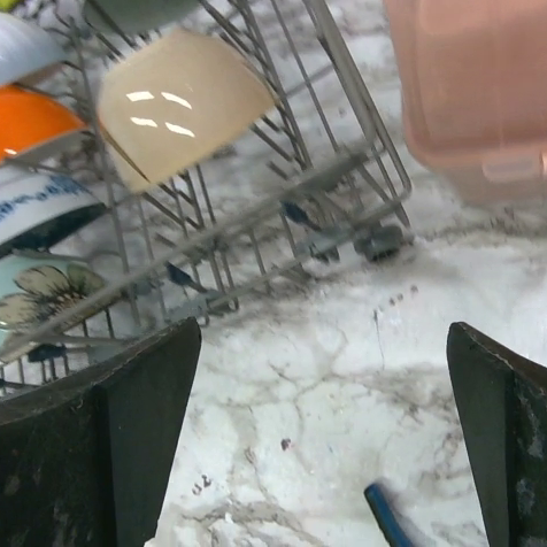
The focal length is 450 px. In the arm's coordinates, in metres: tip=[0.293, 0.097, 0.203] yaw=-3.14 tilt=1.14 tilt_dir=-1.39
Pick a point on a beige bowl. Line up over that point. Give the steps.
Beige bowl: at (185, 95)
Spot straight below the gripper: (426, 359)
Gap right in the image ≈ -0.094 m
Gap up in the image ≈ 0.136 m
Image right, in the arm's axes = (cos(yaw), sin(yaw)) = (cos(-3.14), sin(-3.14)) = (-1.000, -0.002)
Image up, in the arm's axes = (-sin(yaw), cos(yaw)) = (0.002, -1.000)
Move = gap right * image right + gap up * image up = -0.094 * (-1.000, -0.002) + 0.136 * (0.002, -1.000) = (0.094, -0.136) m
New position = tip + move = (0.293, 0.097) + (0.094, -0.136) = (0.387, -0.039) m
Distance to move = sqrt(0.094^2 + (-0.136)^2) = 0.165 m
Lined up already (within 0.02 m)? 0.165 >= 0.02, so no
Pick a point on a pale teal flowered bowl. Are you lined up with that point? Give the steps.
Pale teal flowered bowl: at (21, 291)
Spot straight below the gripper: (426, 359)
Gap right in the image ≈ -0.249 m
Gap up in the image ≈ 0.046 m
Image right, in the arm's axes = (cos(yaw), sin(yaw)) = (cos(-3.14), sin(-3.14)) = (-1.000, -0.002)
Image up, in the arm's axes = (-sin(yaw), cos(yaw)) = (0.002, -1.000)
Move = gap right * image right + gap up * image up = -0.249 * (-1.000, -0.002) + 0.046 * (0.002, -1.000) = (0.249, -0.046) m
New position = tip + move = (0.293, 0.097) + (0.249, -0.046) = (0.542, 0.051) m
Distance to move = sqrt(0.249^2 + (-0.046)^2) = 0.253 m
Lined up (within 0.02 m)? 0.253 >= 0.02, so no
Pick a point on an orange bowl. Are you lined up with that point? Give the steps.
Orange bowl: at (14, 122)
Spot straight below the gripper: (426, 359)
Gap right in the image ≈ -0.299 m
Gap up in the image ≈ 0.190 m
Image right, in the arm's axes = (cos(yaw), sin(yaw)) = (cos(-3.14), sin(-3.14)) = (-1.000, -0.002)
Image up, in the arm's axes = (-sin(yaw), cos(yaw)) = (0.002, -1.000)
Move = gap right * image right + gap up * image up = -0.299 * (-1.000, -0.002) + 0.190 * (0.002, -1.000) = (0.299, -0.189) m
New position = tip + move = (0.293, 0.097) + (0.299, -0.189) = (0.592, -0.092) m
Distance to move = sqrt(0.299^2 + (-0.189)^2) = 0.354 m
Lined up (within 0.02 m)? 0.354 >= 0.02, so no
